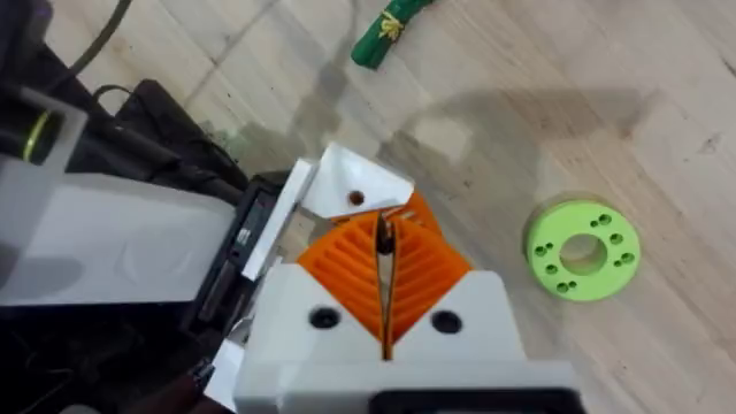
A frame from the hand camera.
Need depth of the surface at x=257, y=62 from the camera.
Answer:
41.2 cm
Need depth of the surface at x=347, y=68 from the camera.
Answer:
39.3 cm
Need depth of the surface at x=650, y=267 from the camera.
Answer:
36.9 cm
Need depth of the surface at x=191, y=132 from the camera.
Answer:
43.2 cm
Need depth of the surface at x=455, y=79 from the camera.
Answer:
37.3 cm
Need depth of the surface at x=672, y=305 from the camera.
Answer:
37.2 cm
